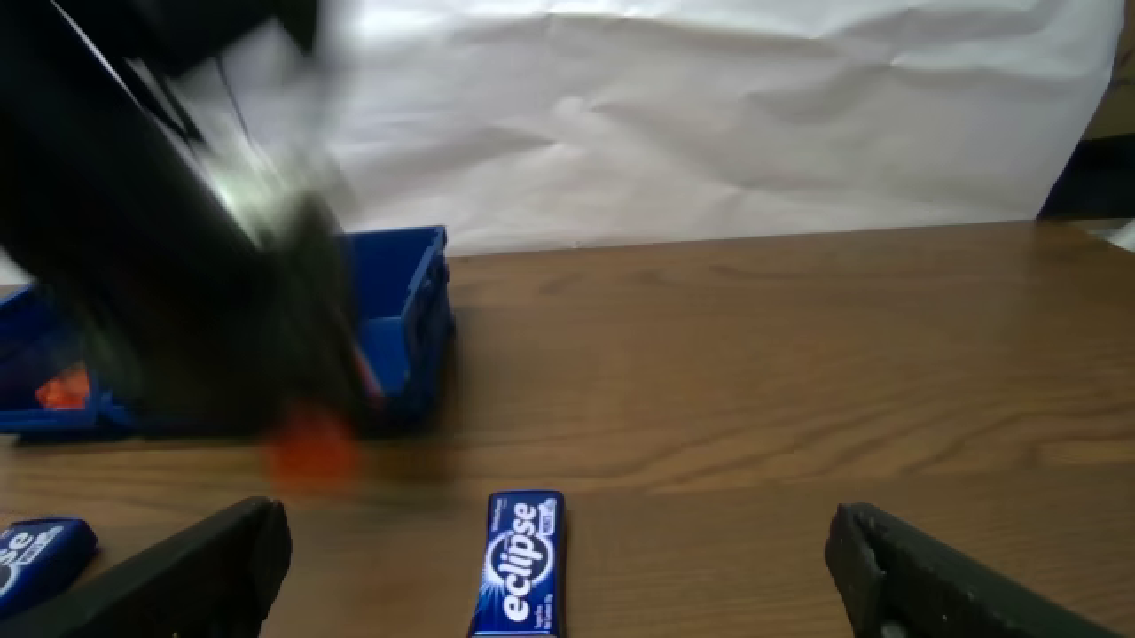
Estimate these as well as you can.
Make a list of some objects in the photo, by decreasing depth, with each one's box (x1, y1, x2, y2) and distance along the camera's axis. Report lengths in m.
1. blue plastic bin: [0, 227, 454, 434]; 0.475 m
2. blue eclipse mint pack: [0, 517, 98, 619]; 0.271 m
3. blue eclipse mint pack: [470, 489, 566, 638]; 0.246 m

